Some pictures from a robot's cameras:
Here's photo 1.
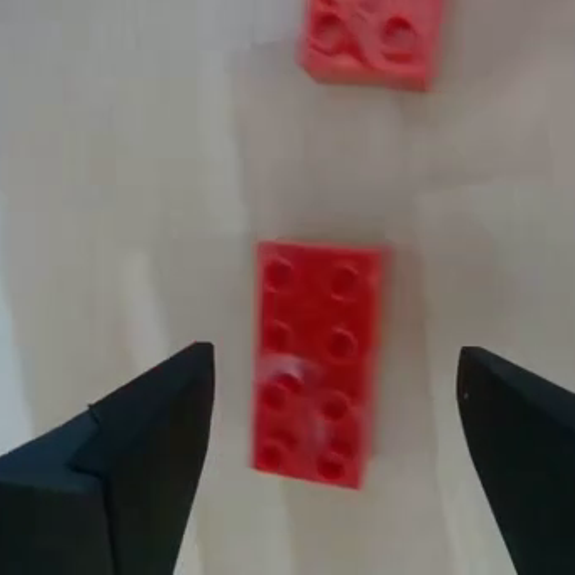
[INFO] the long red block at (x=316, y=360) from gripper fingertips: 27mm
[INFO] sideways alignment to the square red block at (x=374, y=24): right by 11mm
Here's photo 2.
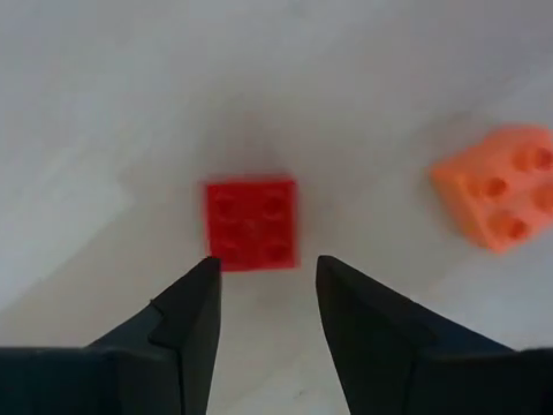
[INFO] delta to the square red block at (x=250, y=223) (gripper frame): left by 3mm, up by 10mm, forward by 19mm
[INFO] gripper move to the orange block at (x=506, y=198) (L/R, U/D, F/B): right by 81mm, up by 18mm, forward by 19mm
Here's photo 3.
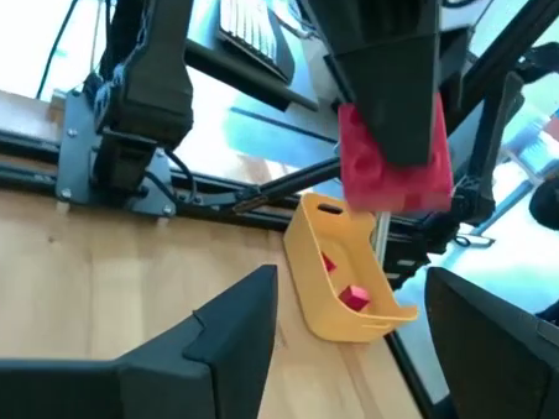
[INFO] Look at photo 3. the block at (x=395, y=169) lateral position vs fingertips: right by 17mm
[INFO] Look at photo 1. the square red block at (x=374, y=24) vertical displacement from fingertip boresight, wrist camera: up by 68mm
